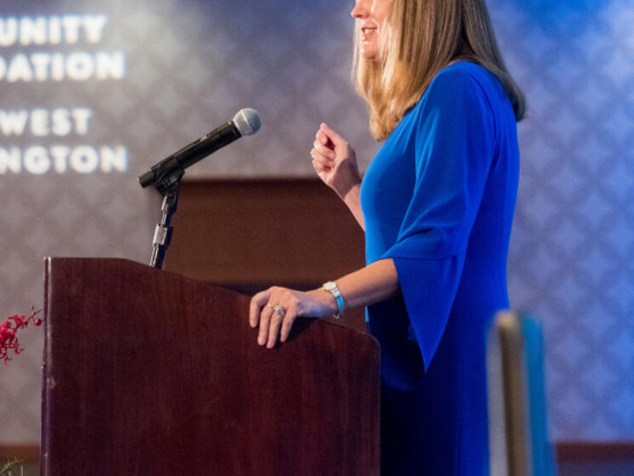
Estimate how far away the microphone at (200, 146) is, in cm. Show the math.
Edges: (142, 187), (258, 115)
Physical size across the view ≈ 21.9 cm
Size in pixels = √((258 - 142)² + (187 - 115)²) = 137 px
Focal length ≈ 4210 px
Distance = focal length × physical size / size in pixels = 4210 × 21.9 / 137 = 673.0 cm
